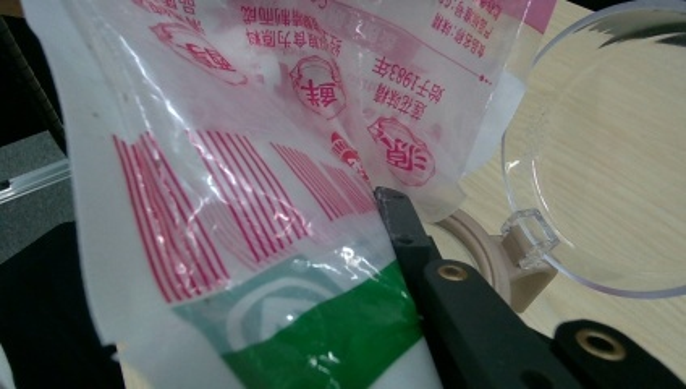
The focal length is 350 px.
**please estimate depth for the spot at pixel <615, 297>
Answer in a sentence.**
The spot at pixel <615, 297> sits about 22.1 centimetres away.

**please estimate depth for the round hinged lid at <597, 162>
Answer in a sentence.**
The round hinged lid at <597, 162> sits about 28.8 centimetres away.

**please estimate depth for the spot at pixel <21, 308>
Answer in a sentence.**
The spot at pixel <21, 308> sits about 33.6 centimetres away.

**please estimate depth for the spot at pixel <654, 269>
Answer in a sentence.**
The spot at pixel <654, 269> sits about 23.1 centimetres away.

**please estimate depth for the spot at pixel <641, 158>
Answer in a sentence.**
The spot at pixel <641, 158> sits about 28.9 centimetres away.

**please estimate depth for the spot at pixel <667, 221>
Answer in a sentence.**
The spot at pixel <667, 221> sits about 25.2 centimetres away.

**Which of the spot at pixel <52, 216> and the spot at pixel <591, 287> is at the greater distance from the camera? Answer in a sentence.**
The spot at pixel <52, 216> is further.

